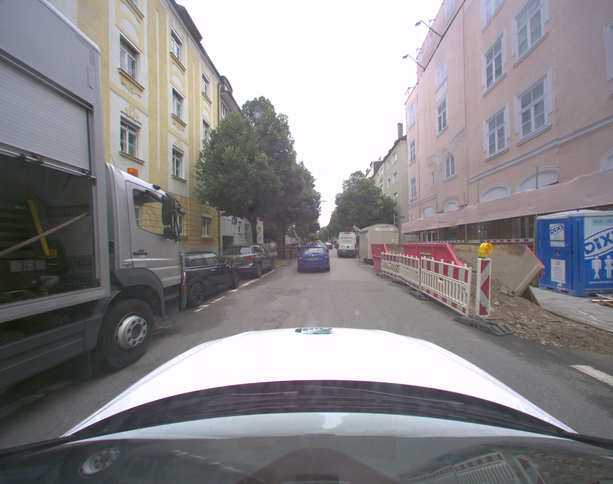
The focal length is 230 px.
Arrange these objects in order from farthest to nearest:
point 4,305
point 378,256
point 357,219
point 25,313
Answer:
point 357,219
point 378,256
point 25,313
point 4,305

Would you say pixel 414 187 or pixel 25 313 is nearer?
pixel 25 313

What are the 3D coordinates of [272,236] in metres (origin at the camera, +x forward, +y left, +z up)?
(47.28, 7.92, 0.90)

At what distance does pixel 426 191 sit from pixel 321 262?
1273cm

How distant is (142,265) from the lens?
3.33m

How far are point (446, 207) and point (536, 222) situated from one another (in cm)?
930

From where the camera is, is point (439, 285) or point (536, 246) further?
point (536, 246)

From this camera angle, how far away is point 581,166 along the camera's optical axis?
299 inches

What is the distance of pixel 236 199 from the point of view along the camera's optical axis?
520 inches

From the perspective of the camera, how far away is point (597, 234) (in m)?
6.07

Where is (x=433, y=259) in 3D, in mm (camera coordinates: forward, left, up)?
(6195, -3305, -491)

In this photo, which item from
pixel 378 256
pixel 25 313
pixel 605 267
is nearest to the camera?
pixel 25 313

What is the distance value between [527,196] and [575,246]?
3.48m

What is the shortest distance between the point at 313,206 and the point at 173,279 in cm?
2459

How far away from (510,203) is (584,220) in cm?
392

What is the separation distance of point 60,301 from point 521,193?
42.8 ft

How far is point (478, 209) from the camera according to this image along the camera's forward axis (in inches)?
457

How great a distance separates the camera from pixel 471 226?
15.5m

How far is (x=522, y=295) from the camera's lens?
5721 mm

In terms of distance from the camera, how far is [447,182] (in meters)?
15.8

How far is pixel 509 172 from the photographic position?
10.6 m

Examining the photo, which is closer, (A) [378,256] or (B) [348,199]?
(A) [378,256]

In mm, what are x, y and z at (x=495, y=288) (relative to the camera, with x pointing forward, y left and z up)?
(5716, -4600, -1180)
